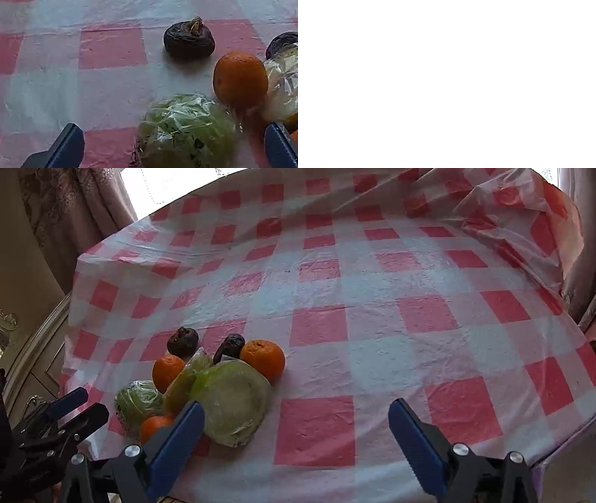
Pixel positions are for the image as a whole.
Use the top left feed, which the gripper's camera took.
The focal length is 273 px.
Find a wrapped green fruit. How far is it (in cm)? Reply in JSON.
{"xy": [188, 139], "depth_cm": 13.4}
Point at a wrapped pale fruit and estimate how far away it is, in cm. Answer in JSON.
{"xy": [297, 81], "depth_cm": 17.1}
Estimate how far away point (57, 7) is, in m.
0.262
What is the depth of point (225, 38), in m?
0.252
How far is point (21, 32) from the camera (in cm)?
22.9
